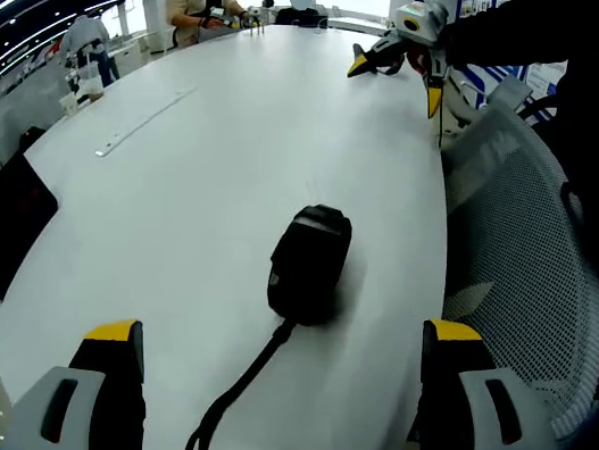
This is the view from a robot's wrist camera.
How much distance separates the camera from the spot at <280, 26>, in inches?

~52 inches

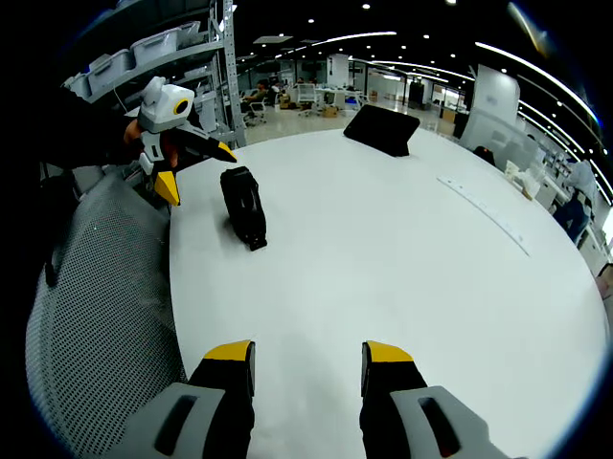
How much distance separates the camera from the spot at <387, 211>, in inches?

~12 inches

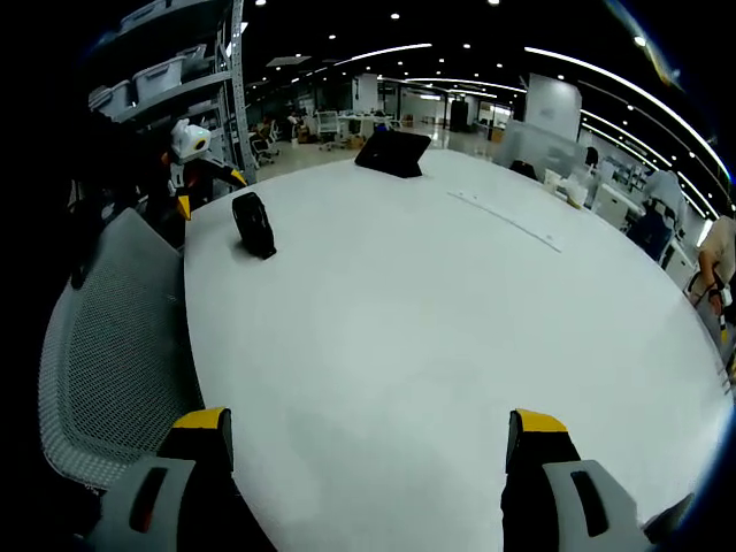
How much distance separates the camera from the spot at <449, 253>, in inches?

~13 inches

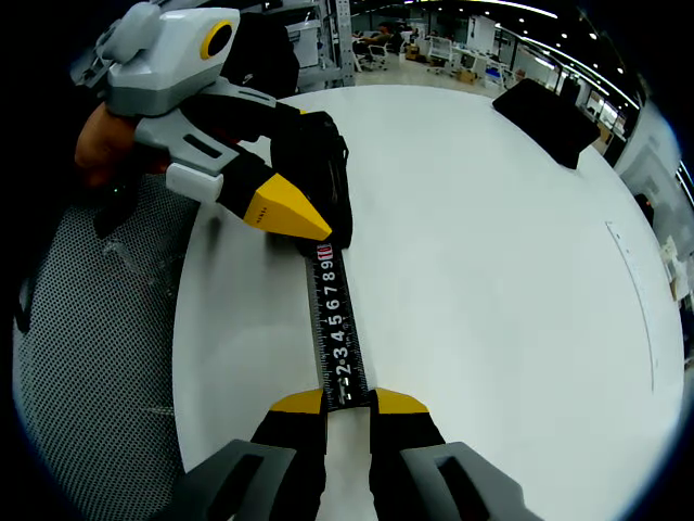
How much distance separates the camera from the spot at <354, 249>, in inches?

~7 inches

